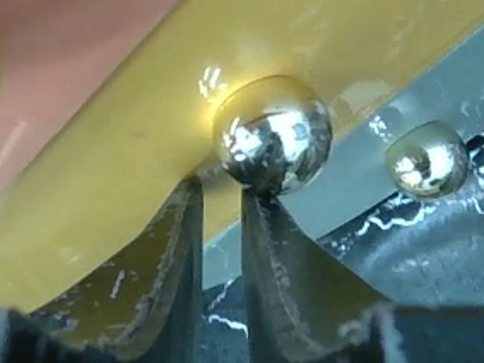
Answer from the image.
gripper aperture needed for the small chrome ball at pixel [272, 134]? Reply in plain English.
I'd say 0.9 inches.

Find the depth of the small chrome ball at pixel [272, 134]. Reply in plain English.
That's 4.8 inches.

